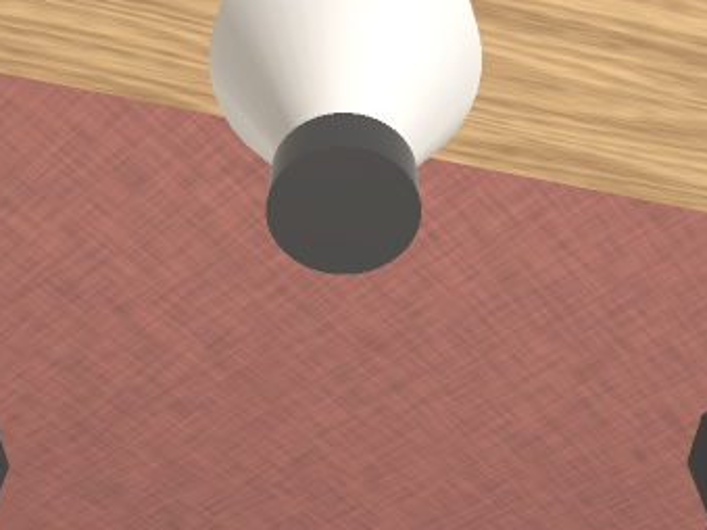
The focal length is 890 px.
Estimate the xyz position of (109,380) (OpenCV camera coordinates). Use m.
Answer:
(-0.135, 0.063, 0.496)

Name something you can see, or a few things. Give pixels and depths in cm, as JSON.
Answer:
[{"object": "bottle", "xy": [345, 40], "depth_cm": 18.6}]

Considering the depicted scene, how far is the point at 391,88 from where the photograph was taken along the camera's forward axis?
0.184 meters

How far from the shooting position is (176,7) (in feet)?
1.181

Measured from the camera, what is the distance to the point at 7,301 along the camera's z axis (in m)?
0.460

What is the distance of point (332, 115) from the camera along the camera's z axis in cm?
17.1

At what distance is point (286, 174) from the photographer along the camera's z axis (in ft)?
0.541

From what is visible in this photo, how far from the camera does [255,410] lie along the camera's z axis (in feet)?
1.675

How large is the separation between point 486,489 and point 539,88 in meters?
0.272

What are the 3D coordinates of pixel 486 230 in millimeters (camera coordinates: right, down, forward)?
(65, -17, 433)

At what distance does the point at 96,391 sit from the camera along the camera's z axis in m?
0.501

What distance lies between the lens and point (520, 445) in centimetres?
52.9

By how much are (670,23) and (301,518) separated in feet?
1.211
